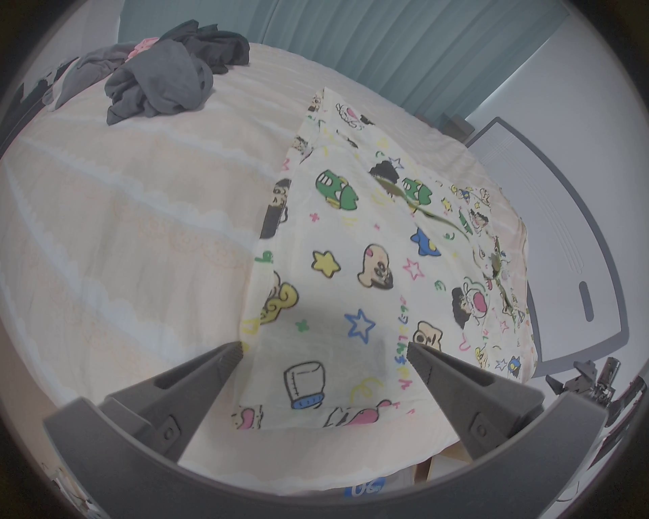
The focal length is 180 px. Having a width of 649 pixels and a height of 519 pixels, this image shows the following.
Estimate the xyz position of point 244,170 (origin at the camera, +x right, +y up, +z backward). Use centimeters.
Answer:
(-6.9, 7.8, -13.5)

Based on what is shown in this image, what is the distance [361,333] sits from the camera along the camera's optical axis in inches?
4.30

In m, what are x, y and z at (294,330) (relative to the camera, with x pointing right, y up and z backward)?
(-0.016, -0.040, -0.093)

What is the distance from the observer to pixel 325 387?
0.282 feet

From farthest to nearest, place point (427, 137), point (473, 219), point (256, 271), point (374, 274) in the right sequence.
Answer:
point (427, 137)
point (473, 219)
point (374, 274)
point (256, 271)

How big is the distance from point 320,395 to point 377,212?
0.161 meters

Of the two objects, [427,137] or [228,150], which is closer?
[228,150]

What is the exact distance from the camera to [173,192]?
0.335ft

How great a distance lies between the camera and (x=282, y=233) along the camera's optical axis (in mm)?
122

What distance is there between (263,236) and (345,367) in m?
0.100

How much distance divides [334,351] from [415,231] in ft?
0.561

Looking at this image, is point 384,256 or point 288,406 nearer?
point 288,406

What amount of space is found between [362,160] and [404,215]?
92 mm

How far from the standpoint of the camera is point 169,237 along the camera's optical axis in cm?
9.0

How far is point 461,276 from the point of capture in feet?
0.638

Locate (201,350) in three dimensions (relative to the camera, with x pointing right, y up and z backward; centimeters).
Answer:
(-6.4, -4.7, -7.4)

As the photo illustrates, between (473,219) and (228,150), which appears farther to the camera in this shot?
(473,219)

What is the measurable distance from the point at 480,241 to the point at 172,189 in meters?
0.508

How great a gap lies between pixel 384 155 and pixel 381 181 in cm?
8.2

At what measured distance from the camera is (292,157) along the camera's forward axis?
0.159 m

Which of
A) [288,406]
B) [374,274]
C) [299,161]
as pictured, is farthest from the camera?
[299,161]

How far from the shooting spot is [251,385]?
0.076 m

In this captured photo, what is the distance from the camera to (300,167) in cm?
15.5
